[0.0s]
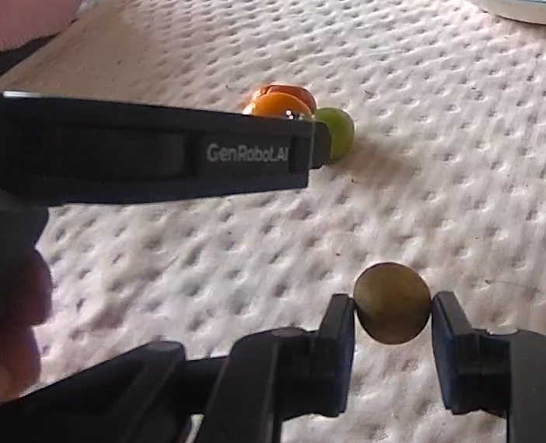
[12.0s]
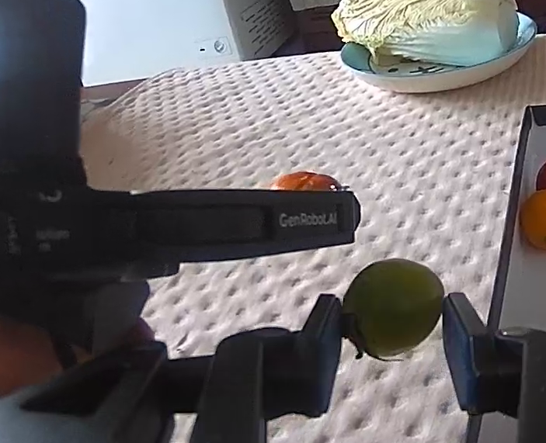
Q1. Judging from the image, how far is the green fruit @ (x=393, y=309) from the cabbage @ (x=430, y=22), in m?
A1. 0.444 meters

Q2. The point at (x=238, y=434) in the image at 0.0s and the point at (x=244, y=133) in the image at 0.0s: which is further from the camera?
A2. the point at (x=244, y=133) in the image at 0.0s

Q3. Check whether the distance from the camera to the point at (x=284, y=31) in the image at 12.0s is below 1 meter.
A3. no

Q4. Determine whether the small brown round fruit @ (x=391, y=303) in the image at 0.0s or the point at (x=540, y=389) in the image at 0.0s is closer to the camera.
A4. the point at (x=540, y=389) in the image at 0.0s

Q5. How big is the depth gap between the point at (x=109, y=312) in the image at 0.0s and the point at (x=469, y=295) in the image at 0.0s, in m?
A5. 0.037 meters

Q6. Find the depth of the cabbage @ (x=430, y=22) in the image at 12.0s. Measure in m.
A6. 0.503 meters

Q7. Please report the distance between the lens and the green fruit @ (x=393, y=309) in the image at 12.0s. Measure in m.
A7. 0.129 meters

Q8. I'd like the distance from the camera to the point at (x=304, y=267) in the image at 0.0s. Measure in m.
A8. 0.250 meters

